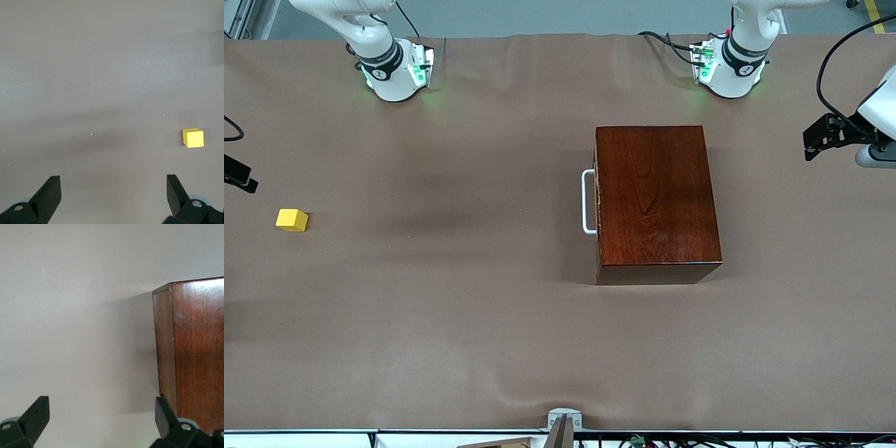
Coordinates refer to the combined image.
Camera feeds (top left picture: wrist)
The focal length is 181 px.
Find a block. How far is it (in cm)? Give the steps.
Position in the image: (193, 137)
Endpoints: (182, 138), (203, 137)
Size in the image = sqrt((203 - 182)^2 + (138 - 137)^2) = 21 px
Real size: about 6.4 cm
Distance = focal length * real size / size in the image = 181 * 6.4 / 21 = 55.2 cm
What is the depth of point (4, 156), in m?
0.625
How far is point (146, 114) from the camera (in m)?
0.592
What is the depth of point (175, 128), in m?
0.596
